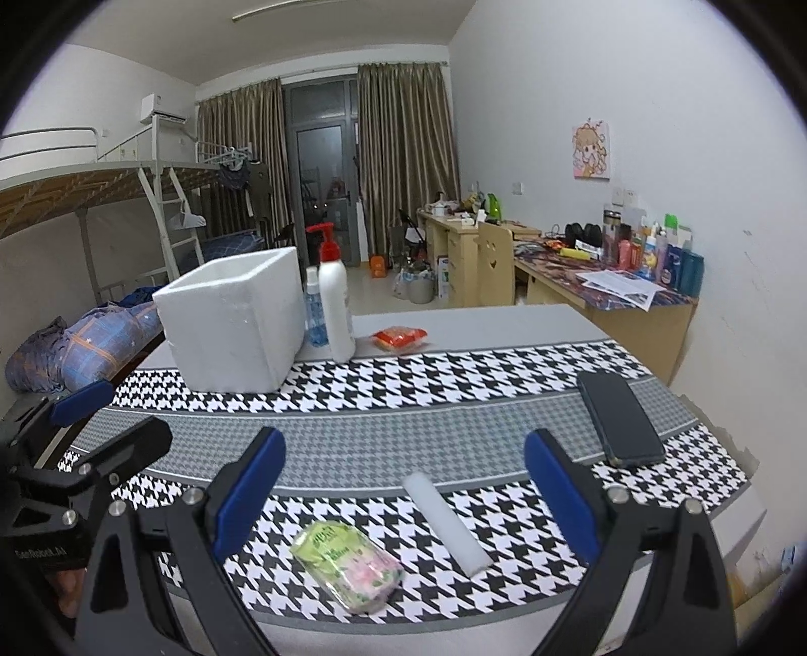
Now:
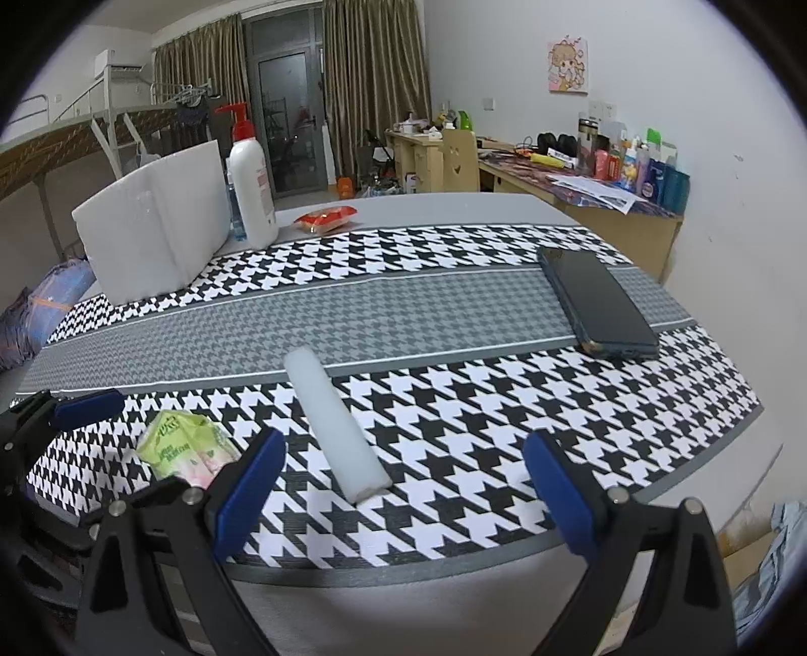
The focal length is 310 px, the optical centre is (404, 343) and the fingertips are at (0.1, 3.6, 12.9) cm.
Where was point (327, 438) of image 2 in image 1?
[448, 537]
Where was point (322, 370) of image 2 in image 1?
[434, 488]
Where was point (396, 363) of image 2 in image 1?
[484, 482]
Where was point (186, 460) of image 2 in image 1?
[350, 559]
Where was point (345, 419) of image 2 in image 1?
[459, 524]
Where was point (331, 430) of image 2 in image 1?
[449, 531]
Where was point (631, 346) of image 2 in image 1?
[643, 458]
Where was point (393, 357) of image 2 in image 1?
[481, 477]
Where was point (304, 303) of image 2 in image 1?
[401, 428]
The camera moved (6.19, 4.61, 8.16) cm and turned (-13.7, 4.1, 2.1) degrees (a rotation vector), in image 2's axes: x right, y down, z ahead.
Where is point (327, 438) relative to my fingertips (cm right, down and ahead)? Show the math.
Match in image 1: (448, 537)
Lens distortion: too large to triangulate
Depth by eye ≈ 14.9 cm
Right of the camera ≈ -3.9 cm
Down from the camera ≈ 4.8 cm
From the fingertips = (right, down, depth) - fingertips = (-3.9, 4.8, 14.9) - (0.1, 3.6, 12.9) = (-4.0, 1.2, 2.0) cm
Is that point where the fingertips would close? no
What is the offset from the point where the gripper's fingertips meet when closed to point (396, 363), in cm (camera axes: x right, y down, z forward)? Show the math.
Match in image 1: (484, 482)
Lens distortion: too large to triangulate
Depth by eye ≈ 20.0 cm
Right of the camera = (x - centre x) × depth / focal length = (396 - 404) × 20.0 / 310 = -0.5 cm
Down from the camera = (y - centre y) × depth / focal length = (363 - 343) × 20.0 / 310 = 1.3 cm
From the fingertips = (right, down, depth) - fingertips = (-0.5, 1.3, 20.0) - (0.1, 3.6, 12.9) = (-0.6, -2.3, 7.1) cm
Is that point where the fingertips would close? no
